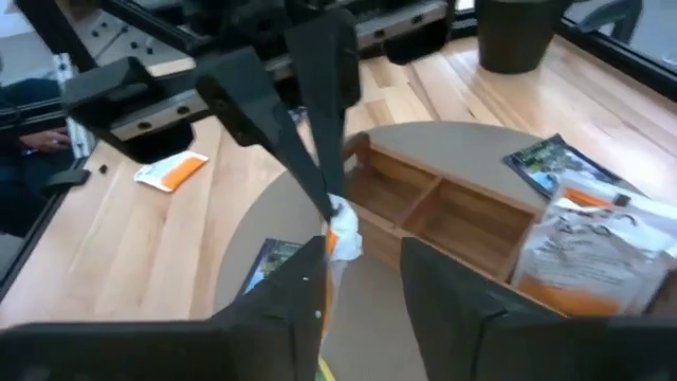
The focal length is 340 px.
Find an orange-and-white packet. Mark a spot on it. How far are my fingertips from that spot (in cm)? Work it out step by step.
Where the fingertips would meet: pixel (368, 251), depth ≈ 10.9 cm
Orange-and-white packet: pixel (167, 173), depth ≈ 42.5 cm
Forward = object depth - fingertip depth = 42.5 - 10.9 = 31.6 cm
Right of the fingertips ≈ -21.9 cm
Down from the fingertips ≈ -4.3 cm
Straight-line distance = √(forward² + right² + down²) = √(31.6² + (-21.9)² + (-4.3)²) = 38.7 cm
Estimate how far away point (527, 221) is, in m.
0.25
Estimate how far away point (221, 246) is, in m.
0.33
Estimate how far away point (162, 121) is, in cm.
16.4
